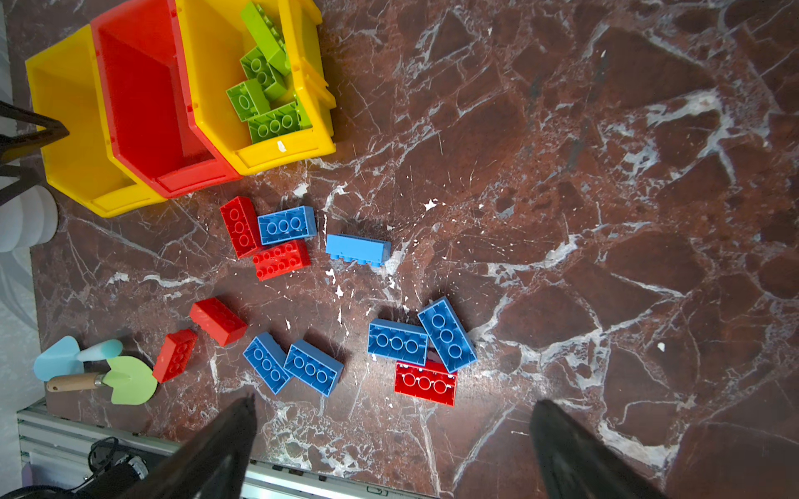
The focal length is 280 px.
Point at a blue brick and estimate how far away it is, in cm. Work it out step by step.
Position in the image: (445, 329)
Opposite edges: (432, 343), (462, 327)
Size in the image = sqrt((462 - 432)**2 + (343 - 327)**2) = 34 px
Actual size ~ 3.5 cm
Distance = focal length * actual size / size in the image = 280 * 3.5 / 34 = 28.8 cm
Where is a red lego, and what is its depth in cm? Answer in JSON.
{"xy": [179, 344], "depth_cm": 37.7}
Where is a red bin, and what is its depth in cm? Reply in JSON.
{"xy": [165, 149], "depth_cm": 35.4}
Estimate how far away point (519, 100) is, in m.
0.27
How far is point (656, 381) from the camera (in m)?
0.26
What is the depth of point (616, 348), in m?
0.26
